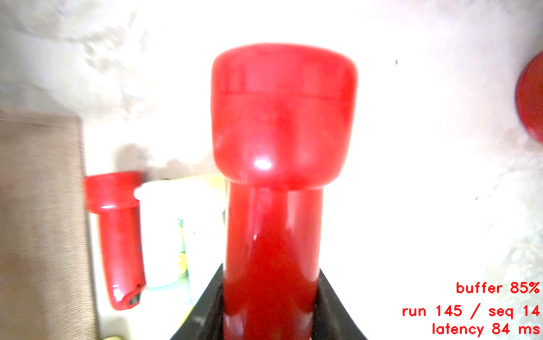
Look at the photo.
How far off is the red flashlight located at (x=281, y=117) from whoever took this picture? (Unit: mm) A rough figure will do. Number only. 55
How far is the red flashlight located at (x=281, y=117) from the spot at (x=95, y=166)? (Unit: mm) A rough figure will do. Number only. 260
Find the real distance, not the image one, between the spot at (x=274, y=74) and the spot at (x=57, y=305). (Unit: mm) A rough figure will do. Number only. 310
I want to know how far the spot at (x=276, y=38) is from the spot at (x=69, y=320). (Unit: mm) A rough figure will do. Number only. 354
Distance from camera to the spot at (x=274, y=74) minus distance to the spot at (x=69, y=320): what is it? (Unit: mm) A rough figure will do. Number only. -149
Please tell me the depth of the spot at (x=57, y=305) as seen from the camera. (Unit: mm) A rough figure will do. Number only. 199
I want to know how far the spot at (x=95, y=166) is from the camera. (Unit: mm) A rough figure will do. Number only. 217
